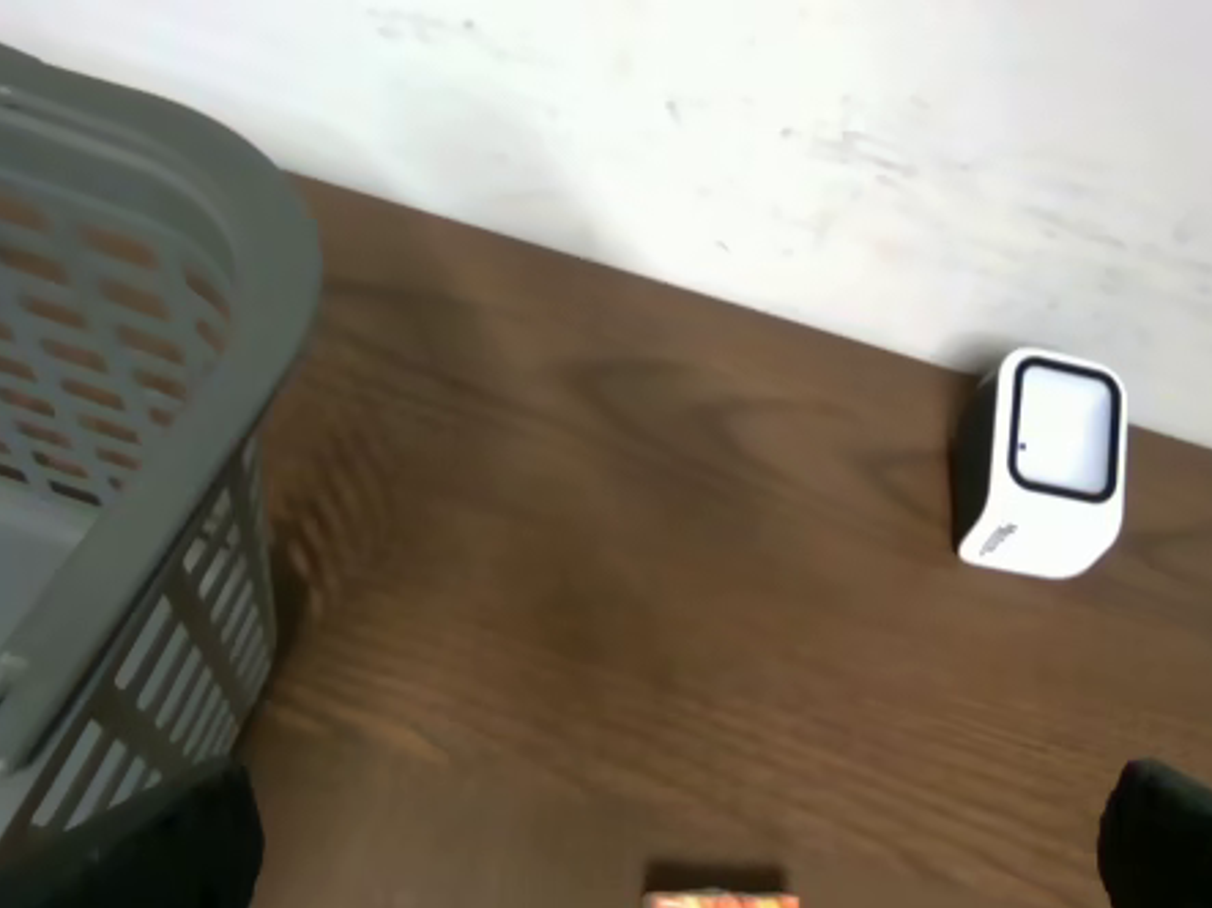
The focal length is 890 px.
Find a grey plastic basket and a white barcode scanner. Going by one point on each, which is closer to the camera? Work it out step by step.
Grey plastic basket: pixel (56, 261), depth ≈ 31.0 cm
White barcode scanner: pixel (1041, 436), depth ≈ 53.4 cm
Depths: 31.0 < 53.4
Closer to the camera: grey plastic basket
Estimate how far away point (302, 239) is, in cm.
26.6
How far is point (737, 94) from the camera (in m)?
0.50
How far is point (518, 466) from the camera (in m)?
0.54
